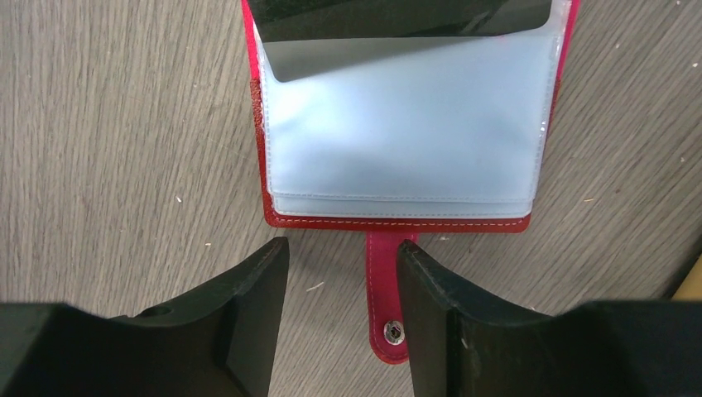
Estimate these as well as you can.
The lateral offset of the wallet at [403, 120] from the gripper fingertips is 0.02 m to the right.
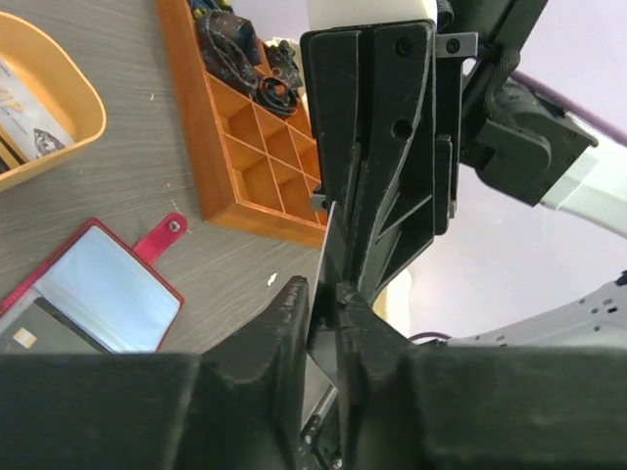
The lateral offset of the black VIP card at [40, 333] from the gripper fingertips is 0.17 m to the left.
